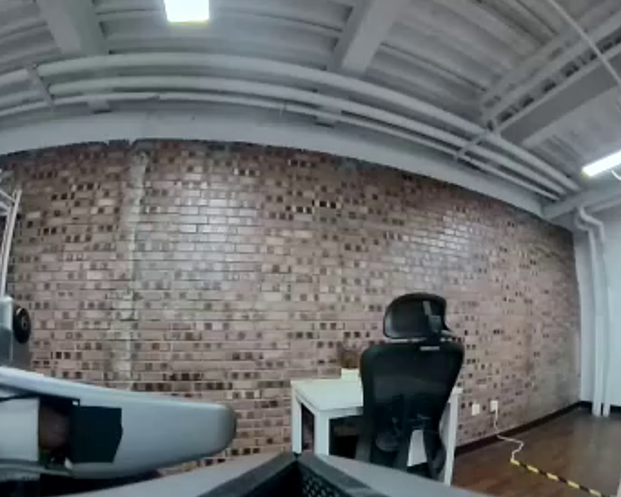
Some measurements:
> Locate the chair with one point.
(x=411, y=389)
